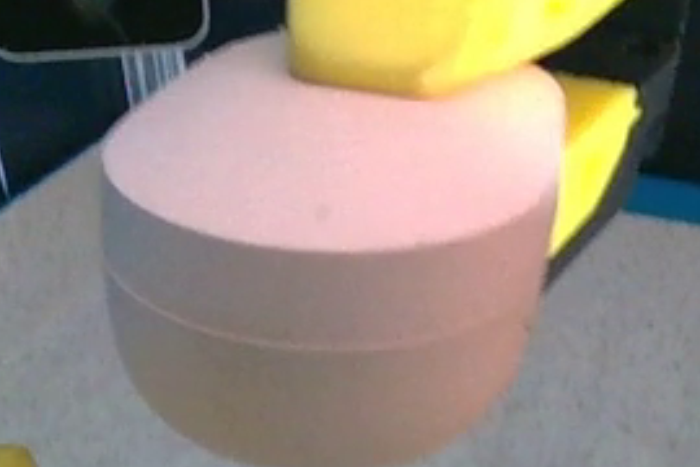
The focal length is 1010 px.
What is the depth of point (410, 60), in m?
0.095
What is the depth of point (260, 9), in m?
0.816
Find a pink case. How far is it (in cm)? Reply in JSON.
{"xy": [320, 273], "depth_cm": 7.3}
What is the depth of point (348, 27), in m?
0.097
